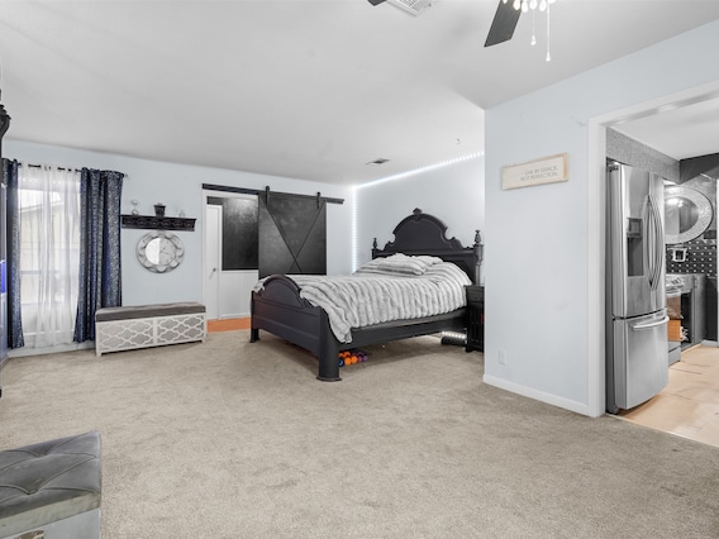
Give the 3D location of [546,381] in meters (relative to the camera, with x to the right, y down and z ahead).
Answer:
(1.42, 0.86, 2.91)

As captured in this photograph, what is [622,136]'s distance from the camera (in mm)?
3638

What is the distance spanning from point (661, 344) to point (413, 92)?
282cm

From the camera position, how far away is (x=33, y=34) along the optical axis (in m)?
2.16

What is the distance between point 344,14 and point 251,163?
3573 mm

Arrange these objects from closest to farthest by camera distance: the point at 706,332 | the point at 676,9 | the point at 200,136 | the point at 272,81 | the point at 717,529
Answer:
the point at 717,529 → the point at 676,9 → the point at 272,81 → the point at 200,136 → the point at 706,332

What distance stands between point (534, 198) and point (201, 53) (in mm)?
2616

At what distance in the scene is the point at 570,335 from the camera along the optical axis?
9.08 feet

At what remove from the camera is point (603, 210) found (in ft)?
8.94

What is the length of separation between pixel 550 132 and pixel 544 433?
2.15 m

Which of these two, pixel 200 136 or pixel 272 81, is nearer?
pixel 272 81

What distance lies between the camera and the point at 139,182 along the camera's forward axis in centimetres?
493

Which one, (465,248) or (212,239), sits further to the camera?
(212,239)

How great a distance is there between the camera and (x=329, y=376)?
10.9 feet

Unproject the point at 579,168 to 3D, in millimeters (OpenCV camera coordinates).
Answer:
(1564, -719, 2724)

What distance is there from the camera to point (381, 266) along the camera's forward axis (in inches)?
208

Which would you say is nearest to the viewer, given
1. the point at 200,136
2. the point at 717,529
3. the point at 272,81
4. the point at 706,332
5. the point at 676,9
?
the point at 717,529

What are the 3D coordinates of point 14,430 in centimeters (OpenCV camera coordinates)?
(-217, 102, 227)

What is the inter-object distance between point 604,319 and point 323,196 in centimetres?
497

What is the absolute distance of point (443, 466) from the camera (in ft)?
6.46

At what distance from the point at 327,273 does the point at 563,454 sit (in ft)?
16.7

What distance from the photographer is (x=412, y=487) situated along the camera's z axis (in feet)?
5.82

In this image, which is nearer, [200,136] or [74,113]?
[74,113]
